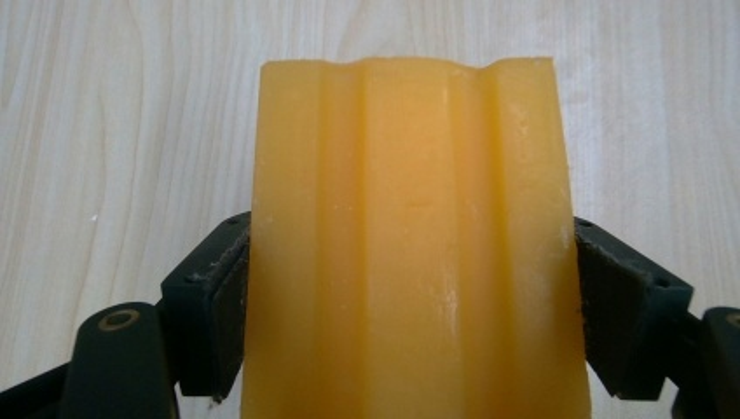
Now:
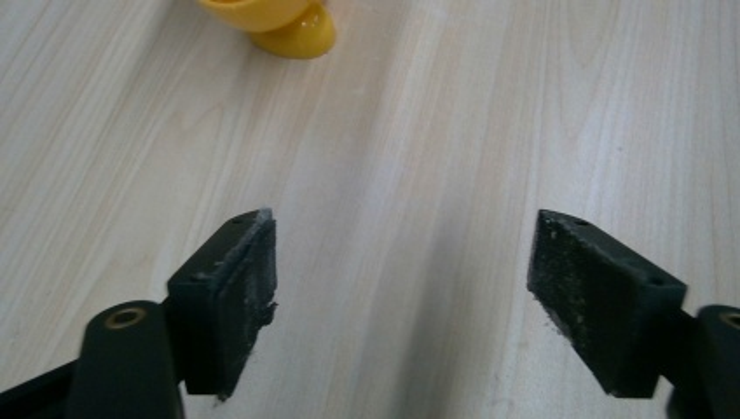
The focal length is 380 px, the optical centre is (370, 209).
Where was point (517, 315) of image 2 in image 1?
out of view
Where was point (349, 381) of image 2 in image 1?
out of view
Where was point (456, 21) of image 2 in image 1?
hidden
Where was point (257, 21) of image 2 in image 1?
out of view
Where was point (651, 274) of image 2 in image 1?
on the gripper
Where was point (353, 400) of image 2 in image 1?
out of view
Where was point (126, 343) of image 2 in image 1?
on the gripper
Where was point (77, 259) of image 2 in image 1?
out of view
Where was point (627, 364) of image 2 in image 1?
on the gripper
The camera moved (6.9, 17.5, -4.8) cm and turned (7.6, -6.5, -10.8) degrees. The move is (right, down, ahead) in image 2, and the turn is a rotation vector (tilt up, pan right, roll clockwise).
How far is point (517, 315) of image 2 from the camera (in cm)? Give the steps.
Same point in image 1: out of view, so can't triangulate
Depth ≈ 14.7 cm
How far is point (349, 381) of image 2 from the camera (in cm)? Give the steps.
Same point in image 1: out of view, so can't triangulate
Depth ≈ 14.8 cm
